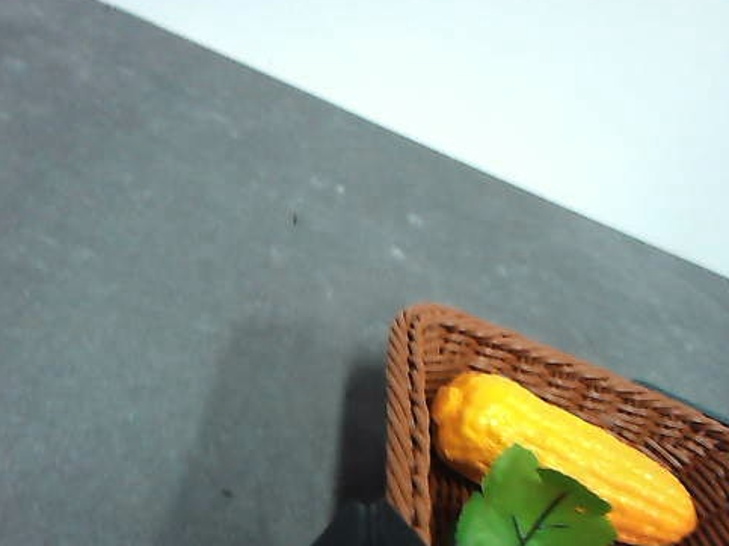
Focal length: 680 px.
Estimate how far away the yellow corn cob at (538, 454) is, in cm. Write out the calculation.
Physical span ≈ 13.1 cm
Edge pixels: (435, 399), (685, 534)
Apparent span = sqrt((685 - 435)^2 + (534 - 399)^2) = 284 px
Depth = focal length * physical span / apparent span = 680 * 13.1 / 284 = 31.4 cm
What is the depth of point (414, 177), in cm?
64.5
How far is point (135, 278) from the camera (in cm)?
35.0
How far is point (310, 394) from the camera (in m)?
0.338
